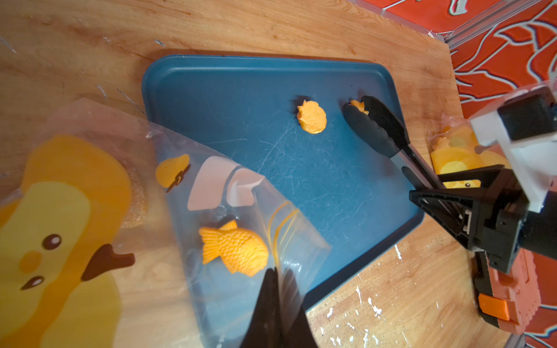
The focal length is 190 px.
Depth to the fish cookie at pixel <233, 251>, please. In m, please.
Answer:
0.165
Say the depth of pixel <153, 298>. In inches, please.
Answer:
6.4
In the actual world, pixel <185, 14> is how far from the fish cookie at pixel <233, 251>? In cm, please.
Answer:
23.0
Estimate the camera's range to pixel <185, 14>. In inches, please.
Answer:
8.1
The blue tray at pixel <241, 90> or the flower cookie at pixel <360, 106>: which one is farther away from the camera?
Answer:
flower cookie
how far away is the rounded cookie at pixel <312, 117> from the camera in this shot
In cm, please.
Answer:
24.1
